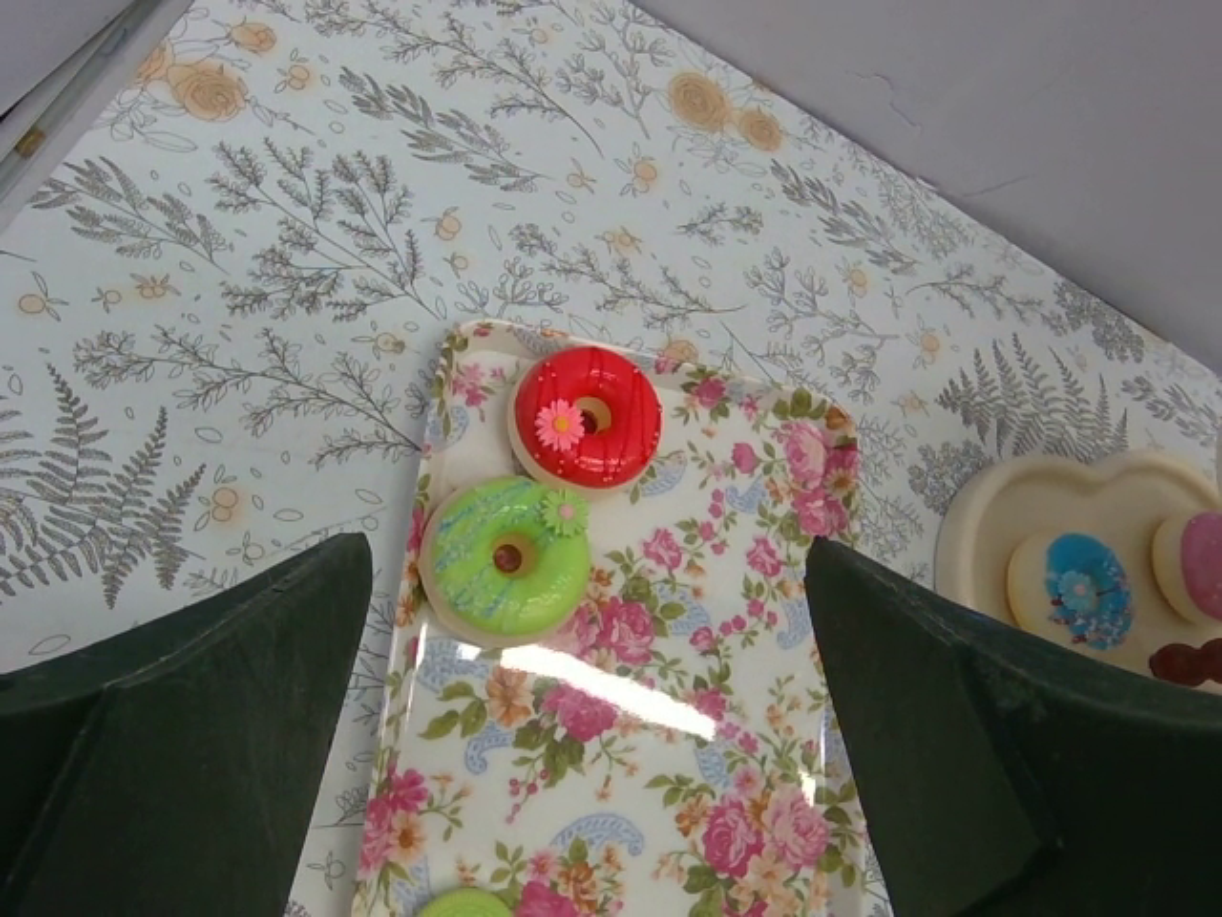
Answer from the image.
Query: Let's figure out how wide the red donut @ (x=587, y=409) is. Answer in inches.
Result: roughly 2.5 in
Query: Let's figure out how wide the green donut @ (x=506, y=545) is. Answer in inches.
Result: roughly 2.5 in
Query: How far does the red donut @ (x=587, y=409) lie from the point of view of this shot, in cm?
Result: Around 32.4 cm.
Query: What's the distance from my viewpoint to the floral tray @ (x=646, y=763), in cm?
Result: I'd estimate 31.8 cm.
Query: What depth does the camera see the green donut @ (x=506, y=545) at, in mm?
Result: It's about 296 mm away.
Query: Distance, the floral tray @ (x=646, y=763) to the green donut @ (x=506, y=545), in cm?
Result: Roughly 11.3 cm.
